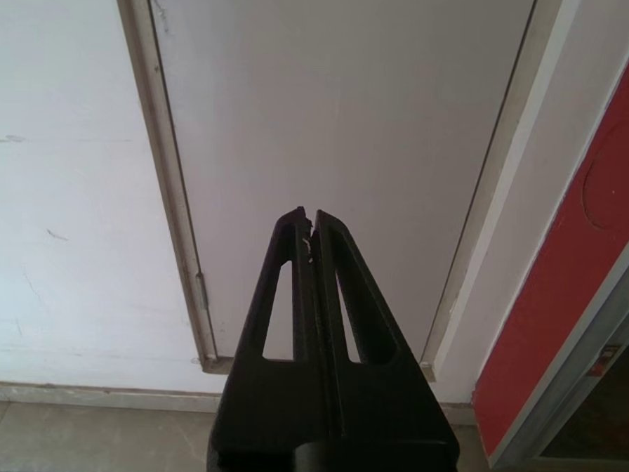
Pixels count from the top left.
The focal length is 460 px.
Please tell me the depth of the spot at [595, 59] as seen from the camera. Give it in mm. 625 millimetres.
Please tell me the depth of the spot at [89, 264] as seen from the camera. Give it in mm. 871 millimetres.
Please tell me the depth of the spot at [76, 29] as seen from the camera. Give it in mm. 595 millimetres.
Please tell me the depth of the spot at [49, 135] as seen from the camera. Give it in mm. 694 millimetres.
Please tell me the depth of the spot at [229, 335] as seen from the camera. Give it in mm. 1053 millimetres.
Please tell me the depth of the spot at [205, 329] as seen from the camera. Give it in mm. 1041 millimetres.
